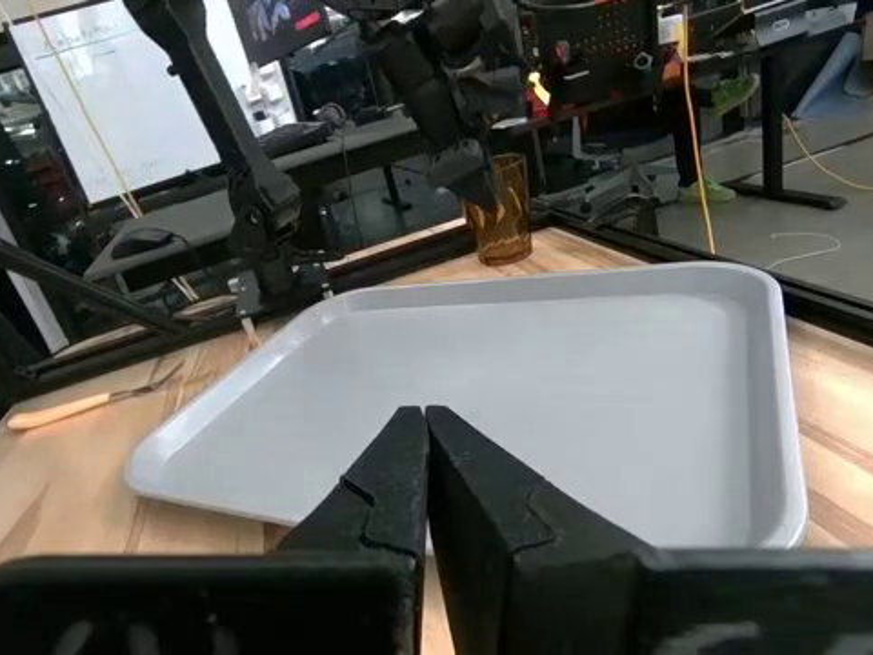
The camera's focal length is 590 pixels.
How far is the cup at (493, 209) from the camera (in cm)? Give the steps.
Actual size ≈ 7.4 cm
Opposite edges: (465, 212), (528, 207)
Apparent size = √((528 - 465)² + (212 - 207)²) = 63 px
Depth = focal length × actual size / apparent size = 590 × 7.4 / 63 = 69.3 cm
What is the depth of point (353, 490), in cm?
7.1
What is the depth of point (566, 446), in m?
0.37
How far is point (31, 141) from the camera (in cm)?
328.9
